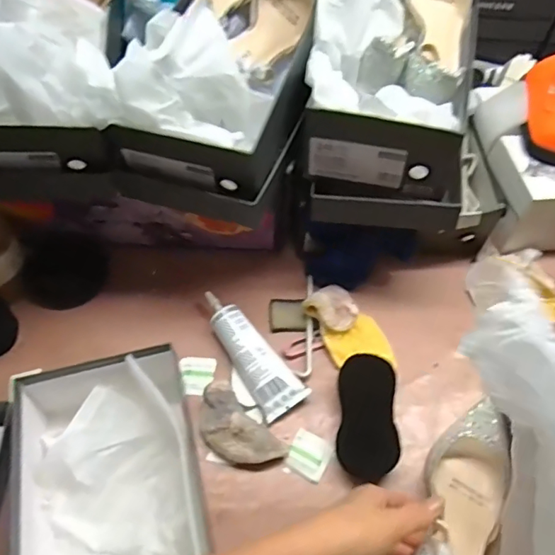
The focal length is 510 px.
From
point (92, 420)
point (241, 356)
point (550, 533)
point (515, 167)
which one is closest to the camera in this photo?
point (550, 533)

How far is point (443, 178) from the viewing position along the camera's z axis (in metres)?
0.53

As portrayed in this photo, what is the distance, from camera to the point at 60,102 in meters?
0.49

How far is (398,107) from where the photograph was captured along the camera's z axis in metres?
0.51

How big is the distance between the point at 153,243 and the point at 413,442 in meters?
0.40

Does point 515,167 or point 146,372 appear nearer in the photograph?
point 146,372

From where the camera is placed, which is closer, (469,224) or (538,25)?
(469,224)

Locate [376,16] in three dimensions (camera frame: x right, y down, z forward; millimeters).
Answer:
(112, -295, 579)

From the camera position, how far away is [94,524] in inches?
19.20

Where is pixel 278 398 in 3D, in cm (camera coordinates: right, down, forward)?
(0.1, 13.4, 56.7)

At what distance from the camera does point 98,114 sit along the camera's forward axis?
1.575 ft

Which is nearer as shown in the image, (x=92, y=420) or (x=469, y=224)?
(x=92, y=420)

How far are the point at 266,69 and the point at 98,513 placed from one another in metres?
0.48

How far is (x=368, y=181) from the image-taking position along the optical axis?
0.56 metres

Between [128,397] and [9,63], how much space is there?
319 millimetres

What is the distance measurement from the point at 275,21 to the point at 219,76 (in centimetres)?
16.2

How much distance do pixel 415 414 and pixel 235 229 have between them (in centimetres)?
31.8

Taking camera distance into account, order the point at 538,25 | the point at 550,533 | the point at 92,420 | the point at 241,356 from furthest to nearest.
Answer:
the point at 538,25 > the point at 241,356 > the point at 92,420 > the point at 550,533

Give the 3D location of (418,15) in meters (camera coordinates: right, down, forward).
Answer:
(0.165, -0.308, 0.603)

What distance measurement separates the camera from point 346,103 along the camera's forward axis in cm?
51.4

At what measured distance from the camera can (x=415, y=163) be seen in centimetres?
52.2

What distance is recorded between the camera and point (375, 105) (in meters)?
0.51

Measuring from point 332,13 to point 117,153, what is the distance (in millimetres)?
260
